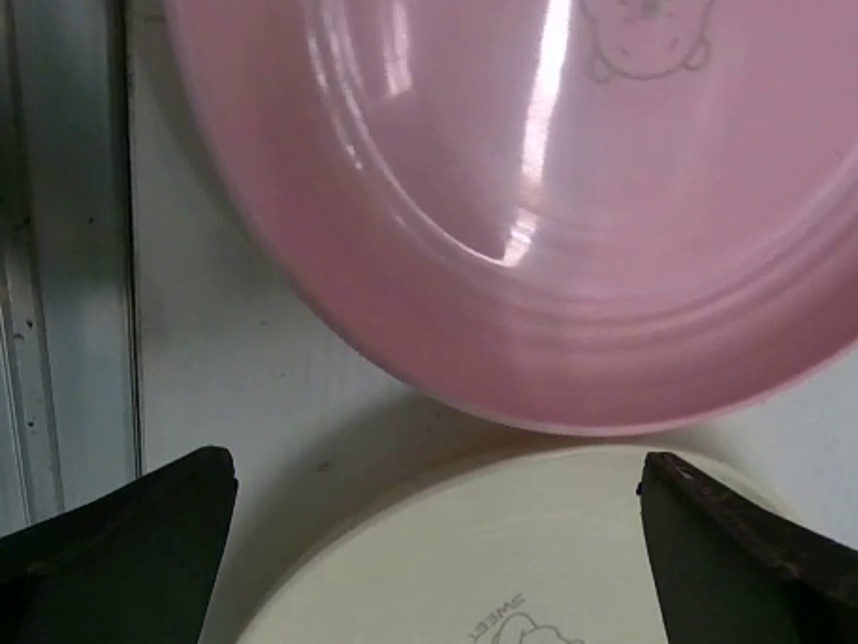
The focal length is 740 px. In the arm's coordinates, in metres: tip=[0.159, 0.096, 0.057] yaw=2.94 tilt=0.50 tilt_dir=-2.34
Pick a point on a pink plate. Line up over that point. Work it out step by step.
Pink plate: at (625, 208)
Where the gripper would land: (387, 365)
Error right in the image ≈ 0.062 m
Error up in the image ≈ 0.037 m
Image right, in the arm's axes = (cos(yaw), sin(yaw)) = (cos(2.94), sin(2.94)) = (-0.980, 0.200)
Image up, in the arm's axes = (-sin(yaw), cos(yaw)) = (-0.200, -0.980)
Move = error right × image right + error up × image up = 0.062 × (-0.980, 0.200) + 0.037 × (-0.200, -0.980) = (-0.068, -0.024) m
Goal = tip + move = (0.159, 0.096) + (-0.068, -0.024) = (0.091, 0.072) m
Distance to move = √((-0.068)² + (-0.024)²) = 0.072 m
Lined up before moving (within 0.02 m)? 0.072 ≥ 0.02, so no
